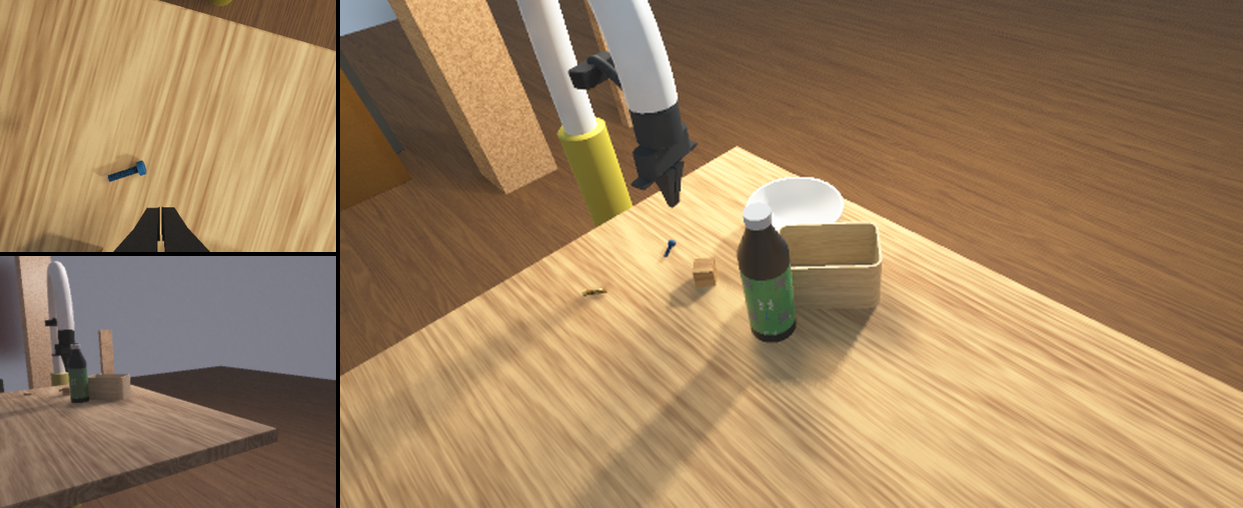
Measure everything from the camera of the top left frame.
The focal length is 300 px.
Checking: how far is the bolt at (129, 172) from my camera right now?
=> 23.5 centimetres
How far apart sideways are the gripper tips and the bolt at (129, 172), and in what direction?
=> Left: 2.5 centimetres
